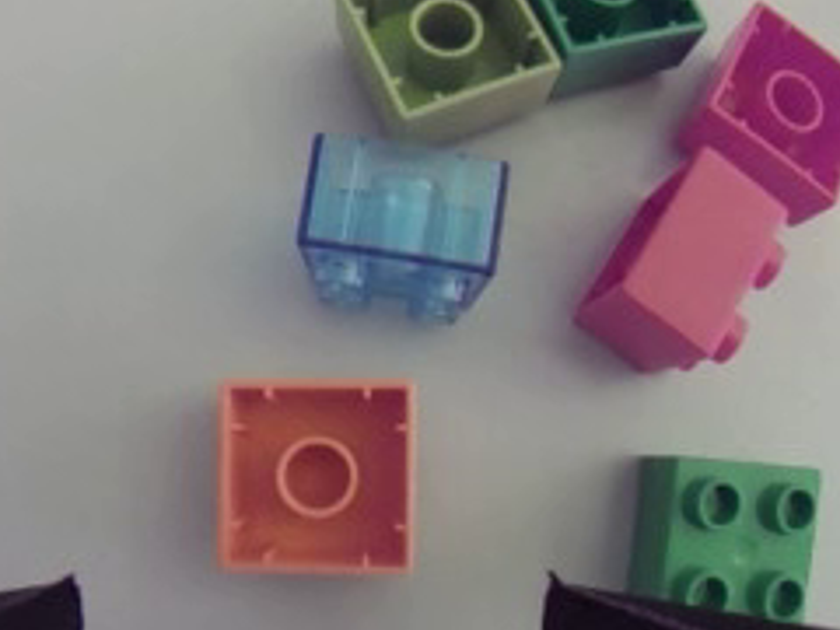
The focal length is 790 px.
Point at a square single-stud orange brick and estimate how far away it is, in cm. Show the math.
Pixel: (316, 481)
Endpoints: (218, 477), (411, 477)
Size in pixels = 411 - 218 = 193 px
Actual size ≈ 3.1 cm
Depth = focal length * actual size / size in pixels = 790 * 3.1 / 193 = 12.7 cm
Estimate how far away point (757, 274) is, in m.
0.12
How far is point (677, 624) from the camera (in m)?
0.07
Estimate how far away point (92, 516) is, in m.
0.15
